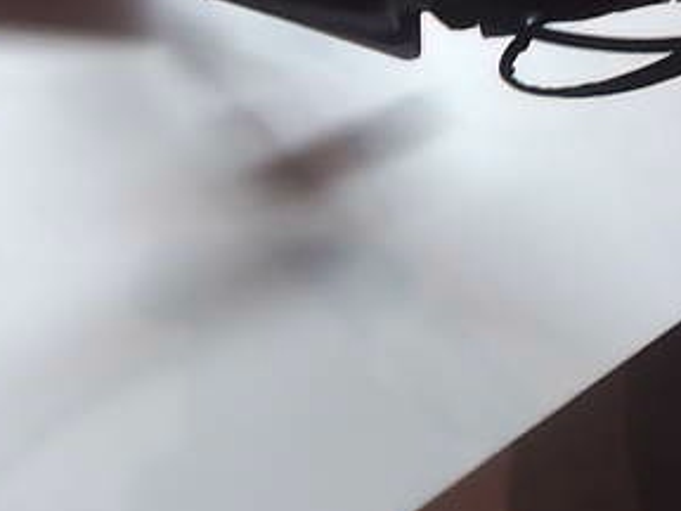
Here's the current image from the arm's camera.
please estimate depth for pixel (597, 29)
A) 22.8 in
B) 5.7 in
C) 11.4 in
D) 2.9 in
A
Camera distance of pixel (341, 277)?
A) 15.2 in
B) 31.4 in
A
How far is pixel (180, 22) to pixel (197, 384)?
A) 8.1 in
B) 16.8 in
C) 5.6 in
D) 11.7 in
C
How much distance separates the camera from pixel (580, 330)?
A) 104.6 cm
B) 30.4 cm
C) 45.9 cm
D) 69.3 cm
C
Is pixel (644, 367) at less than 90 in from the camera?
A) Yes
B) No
A
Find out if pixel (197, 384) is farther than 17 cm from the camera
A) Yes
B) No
A
